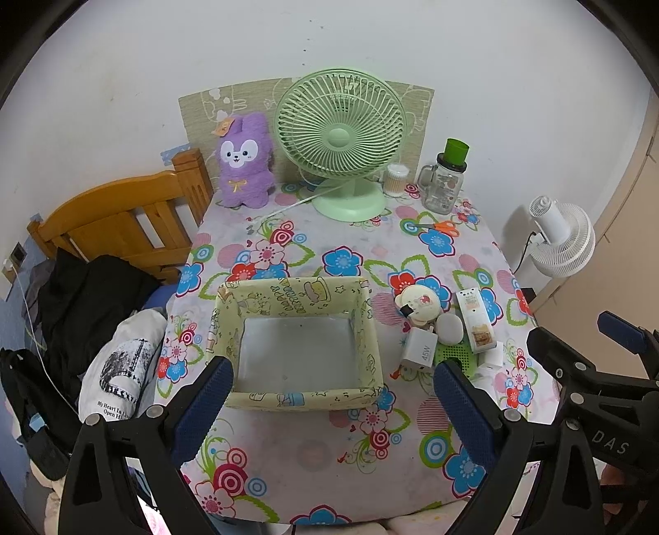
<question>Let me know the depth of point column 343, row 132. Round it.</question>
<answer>Its depth is about 33 cm.</answer>
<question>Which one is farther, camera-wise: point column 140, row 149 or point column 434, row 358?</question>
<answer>It would be point column 140, row 149.</answer>
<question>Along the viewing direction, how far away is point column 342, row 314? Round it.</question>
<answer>Roughly 38 cm from the viewpoint.</answer>
